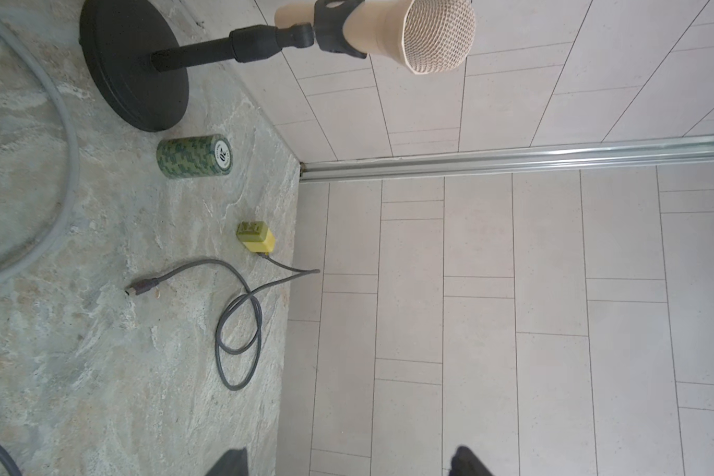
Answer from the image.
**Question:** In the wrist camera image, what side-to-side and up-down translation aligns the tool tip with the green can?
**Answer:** left 6.2 in, up 0.7 in

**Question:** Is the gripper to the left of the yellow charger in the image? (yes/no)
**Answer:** no

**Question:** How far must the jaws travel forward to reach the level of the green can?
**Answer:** 11.5 in

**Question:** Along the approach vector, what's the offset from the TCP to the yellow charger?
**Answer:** 15.4 in

